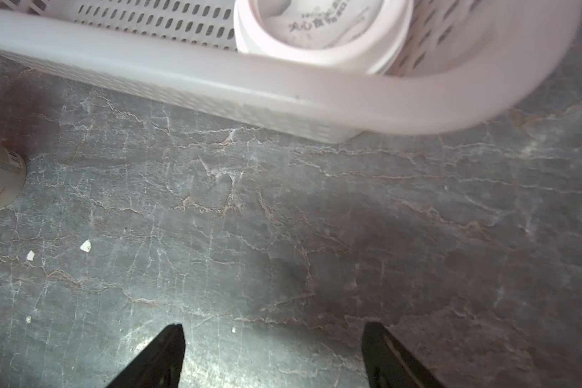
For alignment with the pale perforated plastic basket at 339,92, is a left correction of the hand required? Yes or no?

no

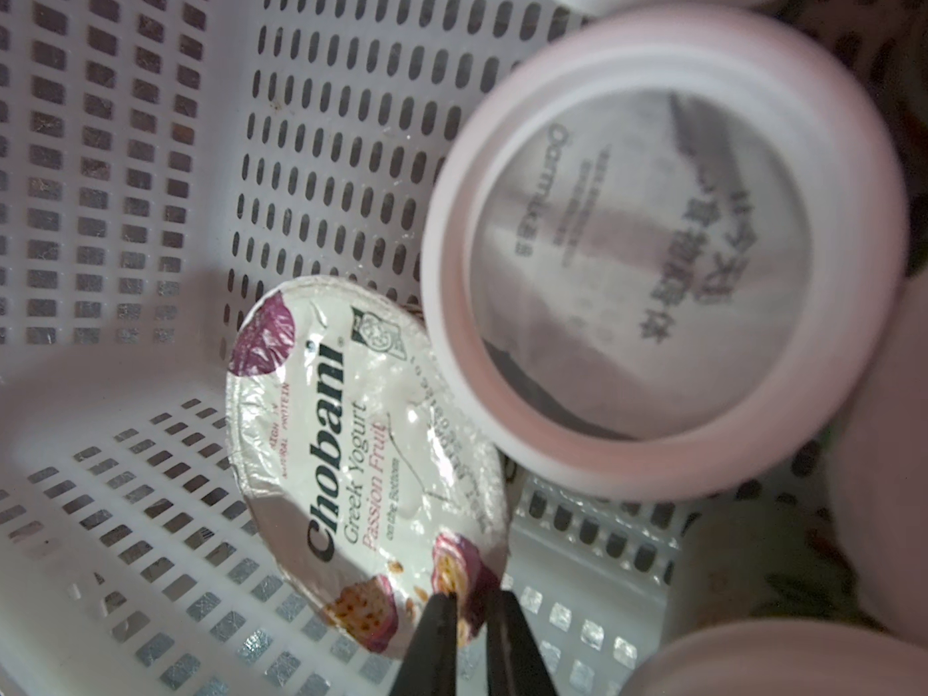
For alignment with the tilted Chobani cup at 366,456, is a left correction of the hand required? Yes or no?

yes

